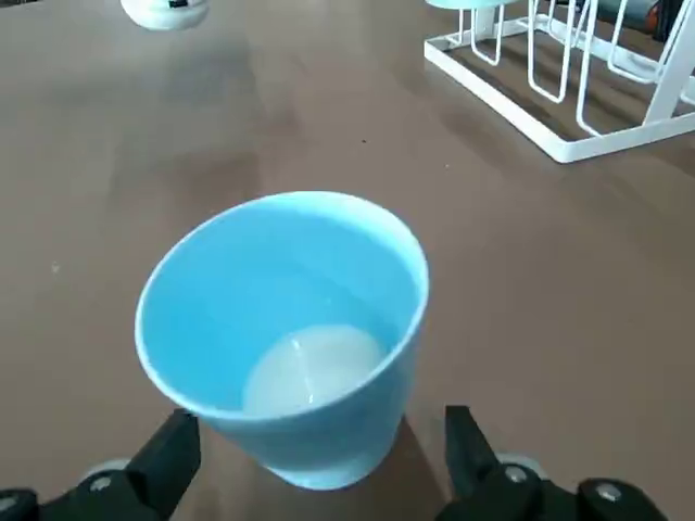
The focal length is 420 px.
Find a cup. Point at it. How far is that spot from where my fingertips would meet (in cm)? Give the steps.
Where the fingertips would meet: at (325, 409), depth ≈ 15.6 cm
Cup: at (293, 315), depth ≈ 16.4 cm
Ahead = object depth - fingertip depth = 16.4 - 15.6 = 0.8 cm
Right of the fingertips ≈ -1.3 cm
Down from the fingertips ≈ -3.4 cm
Total distance = √(ahead² + right² + down²) = √(0.8² + (-1.3)² + (-3.4)²) = 3.7 cm
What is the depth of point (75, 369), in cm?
20.1
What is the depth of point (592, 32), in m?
0.245
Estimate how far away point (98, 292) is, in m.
0.237
